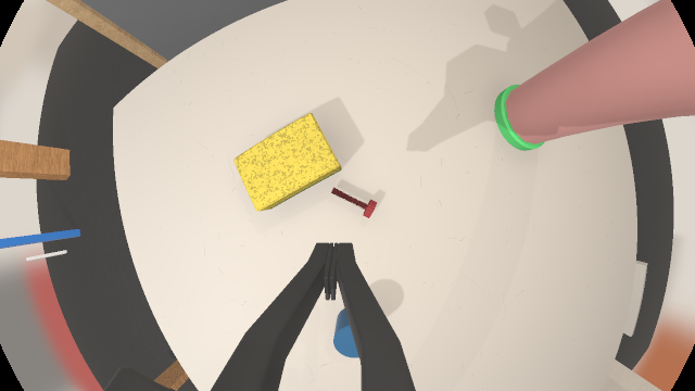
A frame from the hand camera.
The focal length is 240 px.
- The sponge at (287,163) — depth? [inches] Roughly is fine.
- Around 9 in.
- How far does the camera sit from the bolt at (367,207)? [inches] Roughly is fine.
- The camera is 10 in from the bolt at (367,207).
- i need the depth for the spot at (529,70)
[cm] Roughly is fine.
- 25 cm from the camera.
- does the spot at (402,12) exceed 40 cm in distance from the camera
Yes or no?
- no
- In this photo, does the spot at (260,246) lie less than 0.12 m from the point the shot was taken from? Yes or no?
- no
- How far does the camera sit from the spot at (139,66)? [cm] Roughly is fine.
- Its depth is about 109 cm.
